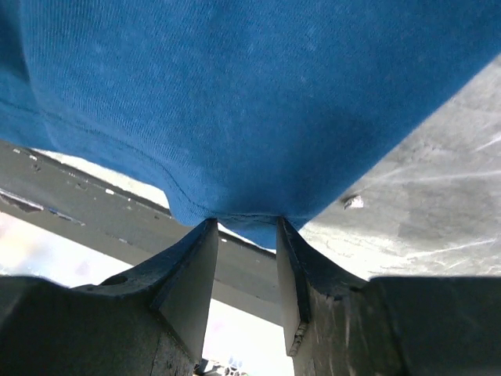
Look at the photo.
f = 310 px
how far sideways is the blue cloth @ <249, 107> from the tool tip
Right 0.1 in
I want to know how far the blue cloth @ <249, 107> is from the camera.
4.0 in
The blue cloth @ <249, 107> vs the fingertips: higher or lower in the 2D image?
Higher
